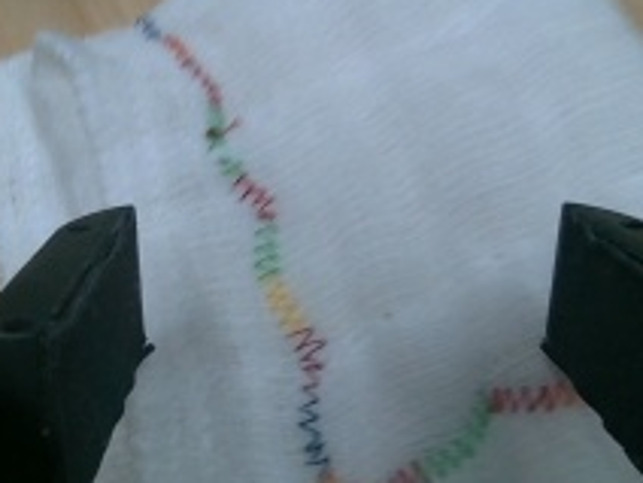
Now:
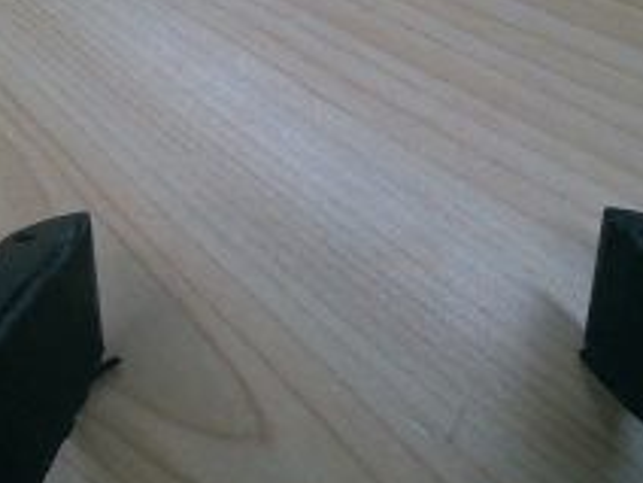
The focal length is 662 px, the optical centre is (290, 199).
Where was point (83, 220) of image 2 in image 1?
on the gripper
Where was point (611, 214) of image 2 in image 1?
on the gripper
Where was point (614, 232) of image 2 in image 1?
on the gripper
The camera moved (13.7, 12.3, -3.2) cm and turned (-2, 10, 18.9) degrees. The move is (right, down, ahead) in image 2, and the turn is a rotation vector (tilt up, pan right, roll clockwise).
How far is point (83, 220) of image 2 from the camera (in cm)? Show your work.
Same point in image 1: it moves with the camera, so can't triangulate
Estimated depth ≈ 8.5 cm
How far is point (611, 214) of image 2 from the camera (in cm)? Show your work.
Same point in image 1: it moves with the camera, so can't triangulate
Estimated depth ≈ 8.4 cm
